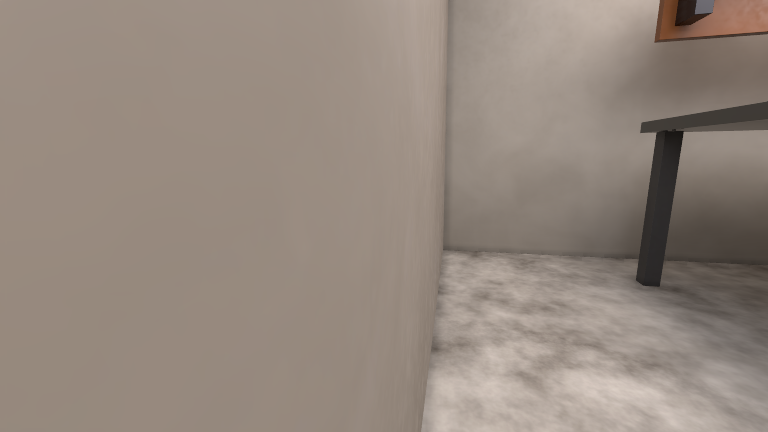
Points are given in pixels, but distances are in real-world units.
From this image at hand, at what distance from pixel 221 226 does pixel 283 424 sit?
8.4cm

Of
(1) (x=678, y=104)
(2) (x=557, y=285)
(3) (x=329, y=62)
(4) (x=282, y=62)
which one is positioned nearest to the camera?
(4) (x=282, y=62)

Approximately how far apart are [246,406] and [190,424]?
0.92 inches

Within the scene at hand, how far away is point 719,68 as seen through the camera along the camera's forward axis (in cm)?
170.1

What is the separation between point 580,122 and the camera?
188.3cm

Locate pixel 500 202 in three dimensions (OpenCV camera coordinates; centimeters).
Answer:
(74.7, -8.7, 206.1)

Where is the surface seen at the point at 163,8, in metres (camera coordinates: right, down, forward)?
(-0.046, -0.043, 0.067)

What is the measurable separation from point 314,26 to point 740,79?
2538 millimetres

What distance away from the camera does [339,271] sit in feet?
0.582

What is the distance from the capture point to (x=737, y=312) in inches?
51.09

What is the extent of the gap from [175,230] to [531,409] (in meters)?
0.992

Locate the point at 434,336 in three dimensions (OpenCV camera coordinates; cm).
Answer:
(18.2, 43.4, 115.7)

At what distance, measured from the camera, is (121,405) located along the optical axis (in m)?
0.061

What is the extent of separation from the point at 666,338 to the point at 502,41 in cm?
166.9

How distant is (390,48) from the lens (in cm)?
29.6

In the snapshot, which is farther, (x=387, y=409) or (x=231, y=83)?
(x=387, y=409)

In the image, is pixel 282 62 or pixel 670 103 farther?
pixel 670 103

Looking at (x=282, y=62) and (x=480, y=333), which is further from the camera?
(x=480, y=333)

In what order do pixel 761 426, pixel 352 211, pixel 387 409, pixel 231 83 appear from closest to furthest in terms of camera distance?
pixel 231 83 → pixel 352 211 → pixel 387 409 → pixel 761 426

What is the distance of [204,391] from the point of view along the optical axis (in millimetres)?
81

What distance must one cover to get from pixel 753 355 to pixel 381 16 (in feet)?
5.026

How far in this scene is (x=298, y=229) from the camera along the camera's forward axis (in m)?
0.129

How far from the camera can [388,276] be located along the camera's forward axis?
0.316 meters
